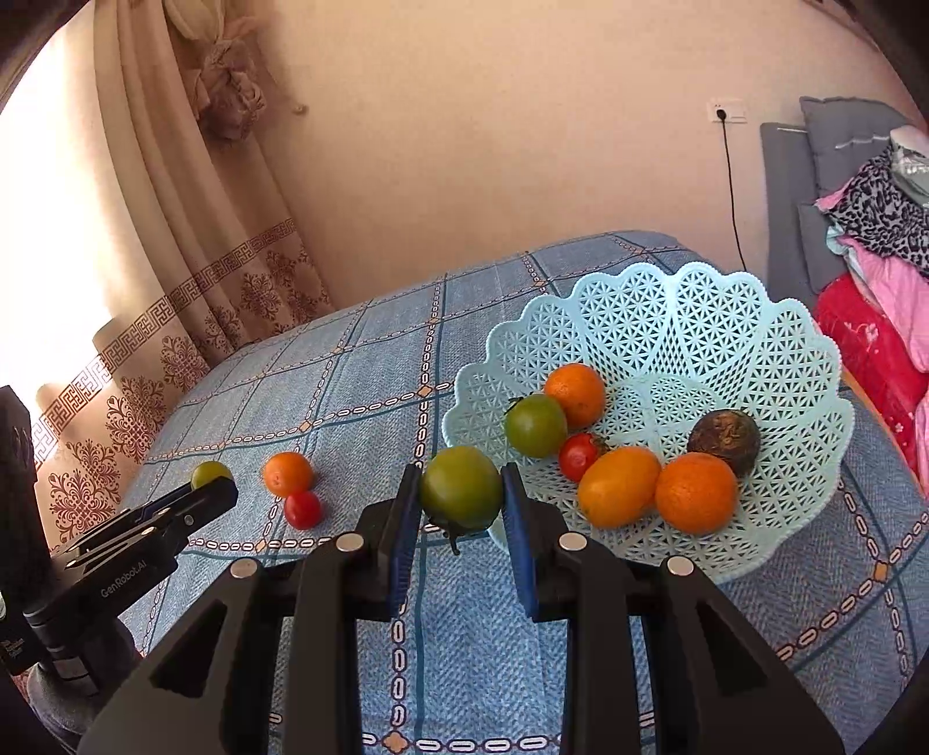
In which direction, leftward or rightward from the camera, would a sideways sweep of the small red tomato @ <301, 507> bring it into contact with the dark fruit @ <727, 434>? rightward
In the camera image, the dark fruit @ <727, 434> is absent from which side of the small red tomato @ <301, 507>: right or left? left
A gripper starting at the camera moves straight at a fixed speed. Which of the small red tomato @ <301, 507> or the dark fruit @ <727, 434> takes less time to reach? the dark fruit
